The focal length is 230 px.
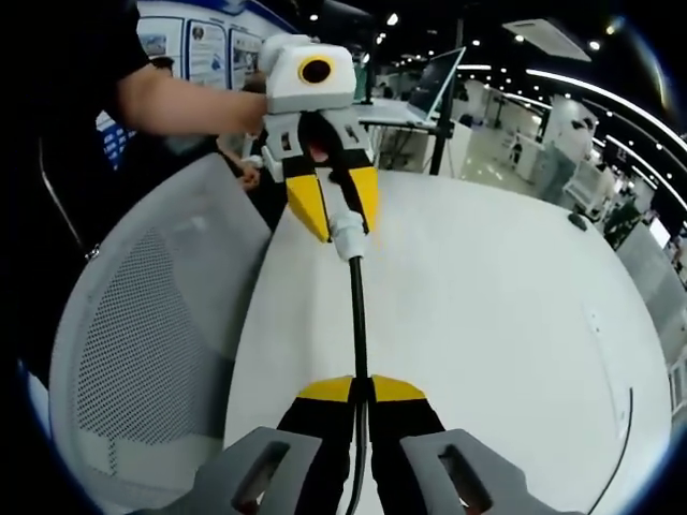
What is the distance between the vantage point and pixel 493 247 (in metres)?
0.364

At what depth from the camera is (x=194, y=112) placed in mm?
183

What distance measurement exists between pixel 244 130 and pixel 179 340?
25.8 centimetres

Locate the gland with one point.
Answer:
(349, 235)

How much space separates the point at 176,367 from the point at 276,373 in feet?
0.348

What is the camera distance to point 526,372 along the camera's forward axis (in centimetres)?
19.9

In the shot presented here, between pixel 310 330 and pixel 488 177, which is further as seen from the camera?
pixel 488 177

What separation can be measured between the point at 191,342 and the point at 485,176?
3.772 meters

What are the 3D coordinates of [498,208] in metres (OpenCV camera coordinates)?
(0.372, -0.147, 0.479)

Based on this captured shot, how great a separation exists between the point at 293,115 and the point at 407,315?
244 millimetres

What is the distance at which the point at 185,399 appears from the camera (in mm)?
149

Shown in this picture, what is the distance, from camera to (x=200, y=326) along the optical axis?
7.83 inches

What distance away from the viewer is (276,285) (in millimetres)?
282

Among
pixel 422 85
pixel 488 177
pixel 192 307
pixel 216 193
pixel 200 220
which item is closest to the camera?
pixel 192 307

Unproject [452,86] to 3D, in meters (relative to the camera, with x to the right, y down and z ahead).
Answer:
(0.299, -0.538, 0.470)

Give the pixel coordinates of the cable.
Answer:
(356, 311)

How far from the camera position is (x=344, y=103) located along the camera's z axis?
0.166 meters

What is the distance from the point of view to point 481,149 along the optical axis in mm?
3833

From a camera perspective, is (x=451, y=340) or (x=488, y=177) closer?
(x=451, y=340)
